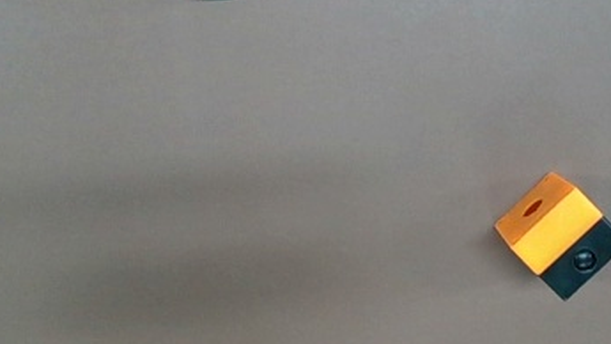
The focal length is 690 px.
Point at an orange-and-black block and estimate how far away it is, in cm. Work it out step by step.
Pixel: (555, 229)
Edges: (524, 197), (595, 272)
Apparent size = sqrt((595 - 524)^2 + (272 - 197)^2) = 103 px
Actual size: about 8.6 cm
Depth = focal length * actual size / apparent size = 690 * 8.6 / 103 = 57.6 cm
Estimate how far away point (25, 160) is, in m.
0.625
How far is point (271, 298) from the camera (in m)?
0.641
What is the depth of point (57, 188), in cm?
62.8
